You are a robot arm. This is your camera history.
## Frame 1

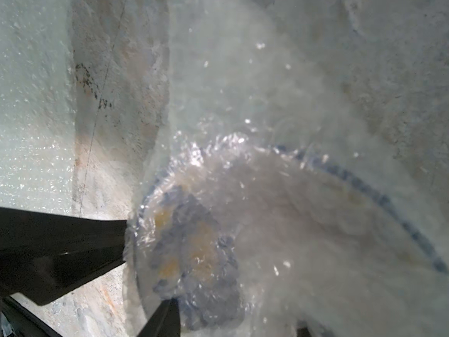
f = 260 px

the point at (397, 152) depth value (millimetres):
112
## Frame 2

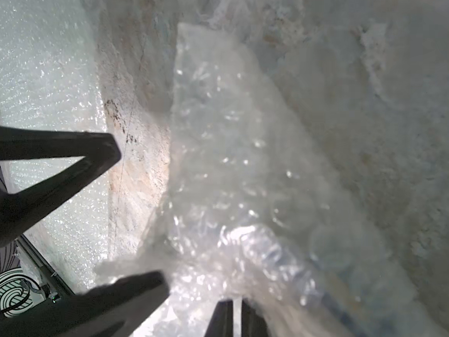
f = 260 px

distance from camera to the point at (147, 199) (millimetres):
199
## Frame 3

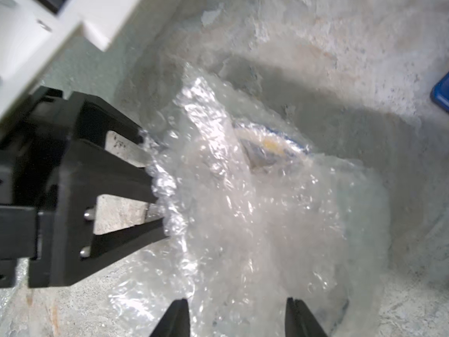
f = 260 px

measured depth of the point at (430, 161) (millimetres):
161
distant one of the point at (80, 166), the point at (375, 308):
point at (375, 308)
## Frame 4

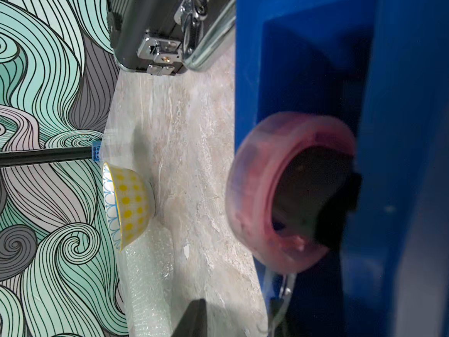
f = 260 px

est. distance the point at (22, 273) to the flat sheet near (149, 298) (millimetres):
514
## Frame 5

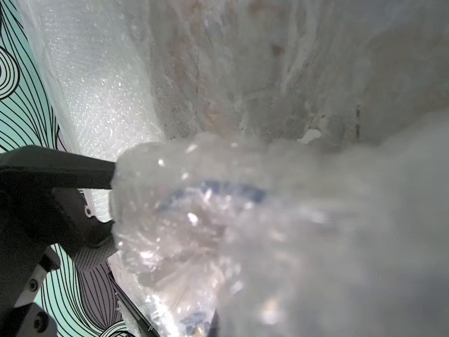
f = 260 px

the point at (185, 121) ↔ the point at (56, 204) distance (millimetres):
78
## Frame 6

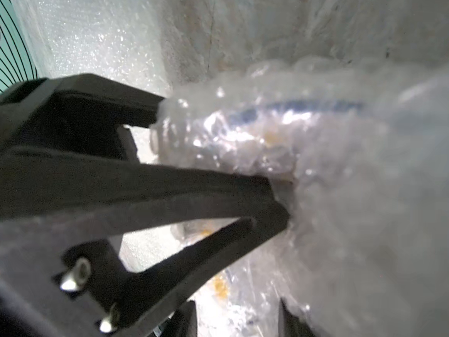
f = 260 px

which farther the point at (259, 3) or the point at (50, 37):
point at (50, 37)
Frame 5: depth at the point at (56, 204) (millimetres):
128
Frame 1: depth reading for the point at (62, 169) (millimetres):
232
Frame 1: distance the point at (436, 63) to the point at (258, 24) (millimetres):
76
